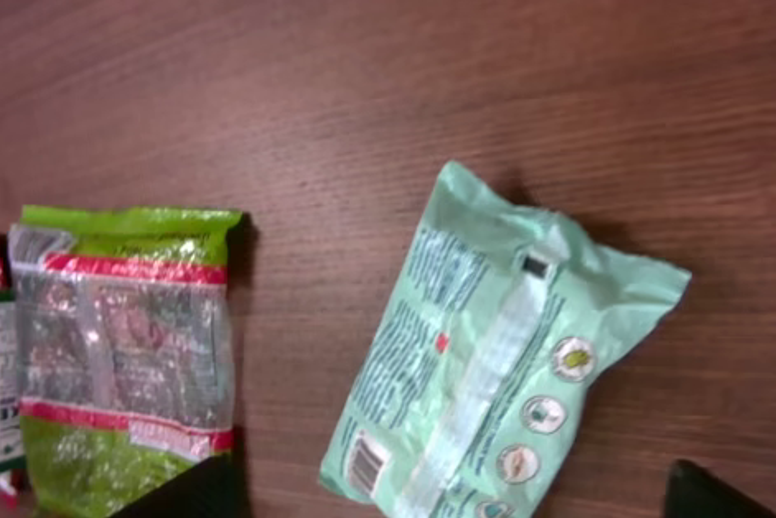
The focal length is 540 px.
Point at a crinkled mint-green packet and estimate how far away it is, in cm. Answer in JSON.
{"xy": [526, 306], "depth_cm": 15.4}
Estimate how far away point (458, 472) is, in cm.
16.3
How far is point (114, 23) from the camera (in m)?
0.251
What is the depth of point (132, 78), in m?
0.249
